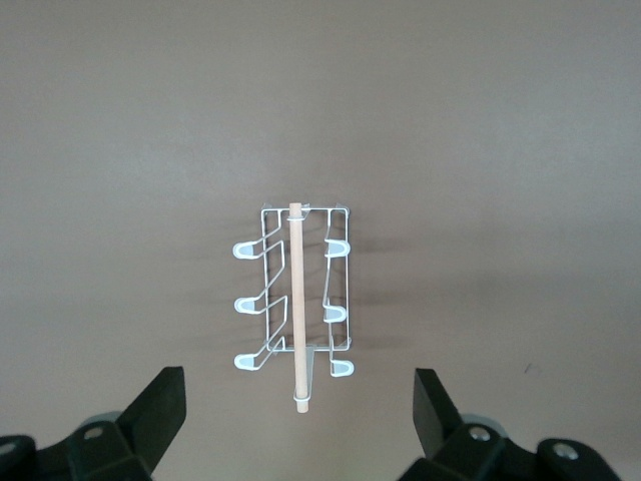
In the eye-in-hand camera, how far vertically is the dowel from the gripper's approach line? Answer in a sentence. The TCP, moving up or down in the tool frame to center on the dowel, needs to go 79 millimetres up.
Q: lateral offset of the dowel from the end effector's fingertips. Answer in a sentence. Seen from the wrist camera, the dowel is offset from the fingertips by 22 millimetres left.
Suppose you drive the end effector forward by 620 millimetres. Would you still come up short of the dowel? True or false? False.
